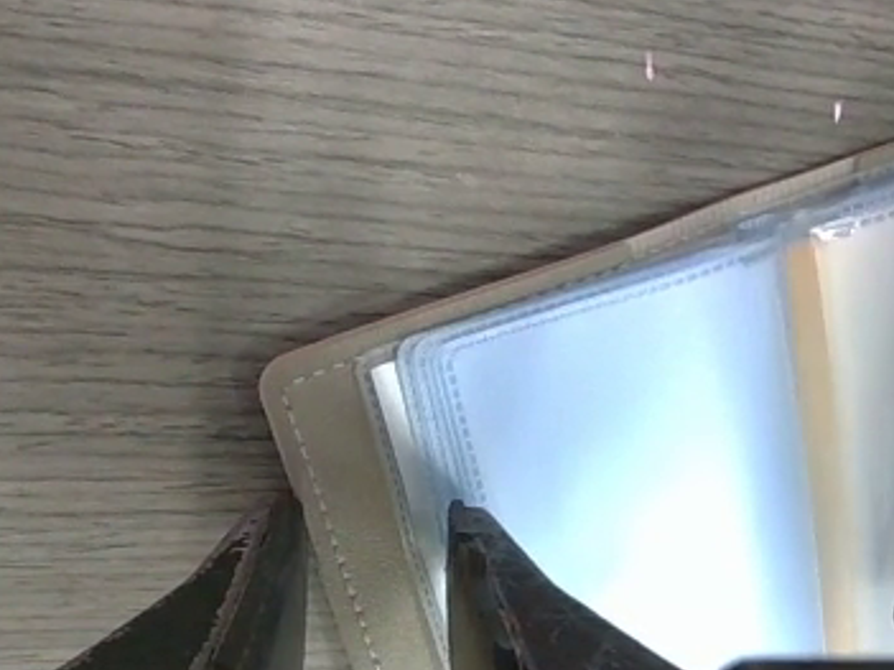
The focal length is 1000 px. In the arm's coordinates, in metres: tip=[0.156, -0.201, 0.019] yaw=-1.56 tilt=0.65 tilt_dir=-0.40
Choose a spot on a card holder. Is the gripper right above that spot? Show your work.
Card holder: pixel (727, 416)
Going straight down, the gripper lands at: (365, 520)
Gap right in the picture ≈ 0.060 m
Gap up in the picture ≈ 0.013 m
Picture right, in the arm's axes = (cos(yaw), sin(yaw)) = (cos(-1.56), sin(-1.56)) = (0.011, -1.000)
Picture up, in the arm's axes = (-sin(yaw), cos(yaw)) = (1.000, 0.011)
Move = gap right · picture right + gap up · picture up = 0.060 · (0.011, -1.000) + 0.013 · (1.000, 0.011) = (0.014, -0.060) m
New position = tip + move = (0.156, -0.201) + (0.014, -0.060) = (0.170, -0.261) m
Distance to move = √(0.014² + (-0.060)²) = 0.062 m
Lined up (within 0.02 m)? 0.062 ≥ 0.02, so no
